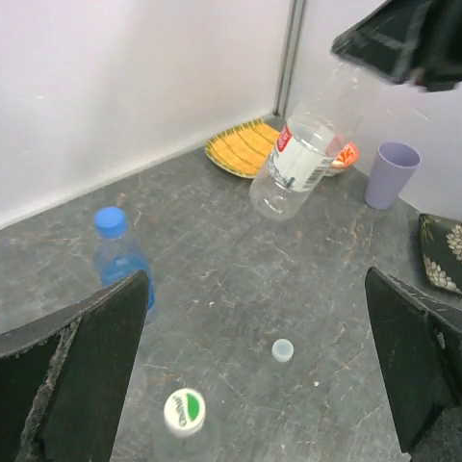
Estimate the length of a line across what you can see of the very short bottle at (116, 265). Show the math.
Actual span: about 5.8 cm
Edges: (98, 273), (144, 255)
Span in the image = sqrt((144 - 98)^2 + (273 - 255)^2) = 49 px
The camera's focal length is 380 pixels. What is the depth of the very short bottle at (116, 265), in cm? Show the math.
Distance = focal length * actual span / span in the image = 380 * 5.8 / 49 = 45.0 cm
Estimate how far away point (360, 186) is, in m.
0.861
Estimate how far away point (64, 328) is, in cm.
8.8
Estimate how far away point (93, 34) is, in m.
0.605
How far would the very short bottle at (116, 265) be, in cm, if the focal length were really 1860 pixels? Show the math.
Distance = focal length * actual span / span in the image = 1860 * 5.8 / 49 = 220.2 cm
